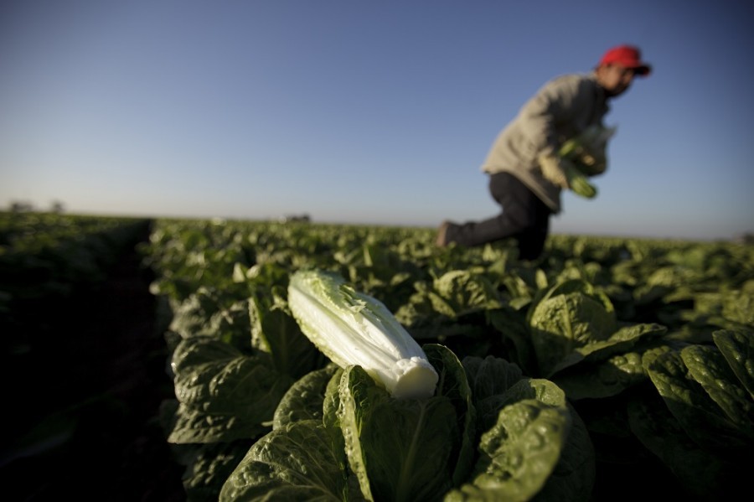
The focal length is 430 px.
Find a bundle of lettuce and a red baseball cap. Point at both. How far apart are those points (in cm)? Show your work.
Bundle of lettuce: pixel (586, 157), depth ~ 208.9 cm
Red baseball cap: pixel (627, 59), depth ~ 187.4 cm
Difference in the image plane ~ 39.6 cm
Depth difference = 208.9 - 187.4 = 21.5 cm
Straight-line distance = sqrt(difference in the image plane**2 + depth difference**2) = sqrt(39.6**2 + 21.5**2) = 45.1 cm
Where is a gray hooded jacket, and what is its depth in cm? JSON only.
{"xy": [547, 131], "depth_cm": 184.1}
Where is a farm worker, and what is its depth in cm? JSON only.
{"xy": [539, 157], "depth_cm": 187.6}
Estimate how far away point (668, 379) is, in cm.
68.2
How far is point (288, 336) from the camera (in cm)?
89.3
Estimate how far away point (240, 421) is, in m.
0.804
